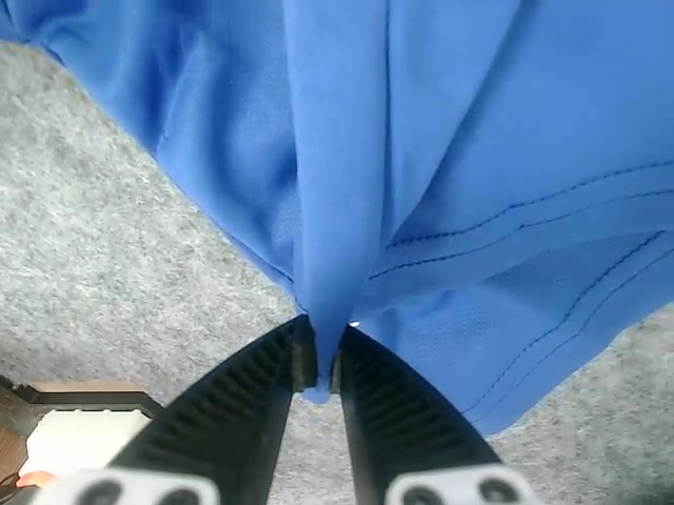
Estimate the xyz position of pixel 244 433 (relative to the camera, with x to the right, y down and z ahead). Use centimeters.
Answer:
(-1.9, 3.4, 8.8)

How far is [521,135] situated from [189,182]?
0.296 feet

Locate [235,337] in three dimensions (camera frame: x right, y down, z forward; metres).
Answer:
(-0.043, 0.032, 0.181)

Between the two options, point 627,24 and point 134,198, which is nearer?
point 627,24

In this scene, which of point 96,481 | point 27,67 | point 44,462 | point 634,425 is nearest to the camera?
point 96,481

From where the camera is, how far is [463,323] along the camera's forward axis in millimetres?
147

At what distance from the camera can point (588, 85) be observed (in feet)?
0.361

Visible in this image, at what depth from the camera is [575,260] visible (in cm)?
13.7

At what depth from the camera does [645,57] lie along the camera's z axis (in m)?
0.109

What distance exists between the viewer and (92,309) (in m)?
0.184

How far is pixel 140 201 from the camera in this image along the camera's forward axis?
0.500 ft

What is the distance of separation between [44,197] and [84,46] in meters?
0.059

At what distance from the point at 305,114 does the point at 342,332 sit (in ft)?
0.193

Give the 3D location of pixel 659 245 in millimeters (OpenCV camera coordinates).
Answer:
(87, -2, 133)

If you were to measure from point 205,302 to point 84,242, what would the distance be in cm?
4.6

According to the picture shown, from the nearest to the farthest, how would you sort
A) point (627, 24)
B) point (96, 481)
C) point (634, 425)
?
point (96, 481)
point (627, 24)
point (634, 425)

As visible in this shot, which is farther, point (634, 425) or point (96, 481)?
point (634, 425)

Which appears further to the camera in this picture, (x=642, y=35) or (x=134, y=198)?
(x=134, y=198)

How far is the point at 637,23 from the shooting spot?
106 millimetres

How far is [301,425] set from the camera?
7.93 inches

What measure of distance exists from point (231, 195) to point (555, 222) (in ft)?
0.294

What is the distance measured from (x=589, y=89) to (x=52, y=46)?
5.26 inches

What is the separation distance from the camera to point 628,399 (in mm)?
173
